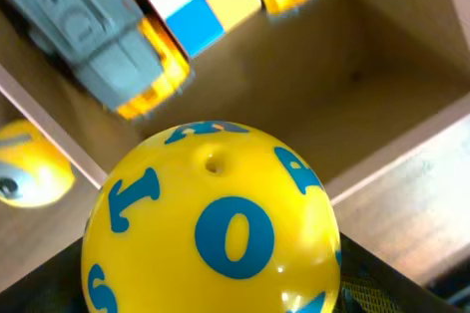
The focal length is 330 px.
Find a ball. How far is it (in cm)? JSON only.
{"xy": [211, 237], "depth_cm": 6.3}
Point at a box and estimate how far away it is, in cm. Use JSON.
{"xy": [352, 75], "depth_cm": 24.9}
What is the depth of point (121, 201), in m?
0.068
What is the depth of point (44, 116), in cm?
14.5
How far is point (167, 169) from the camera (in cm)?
6.8
